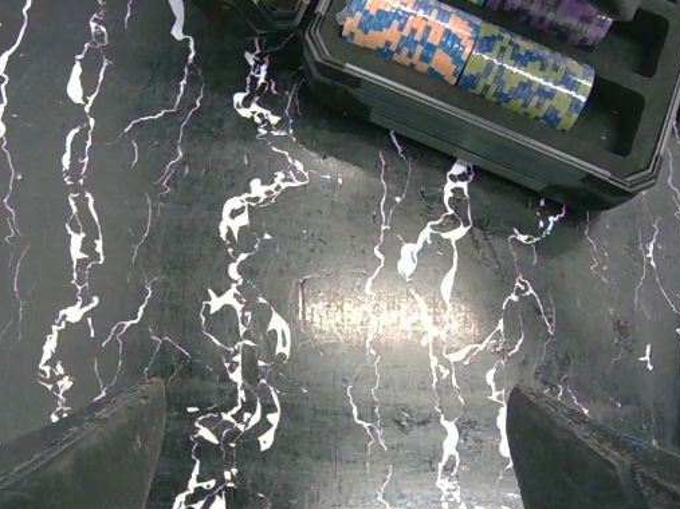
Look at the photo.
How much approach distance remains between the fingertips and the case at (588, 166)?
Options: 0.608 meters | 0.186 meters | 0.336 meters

0.186 meters

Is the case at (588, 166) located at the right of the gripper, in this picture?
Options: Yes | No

Yes

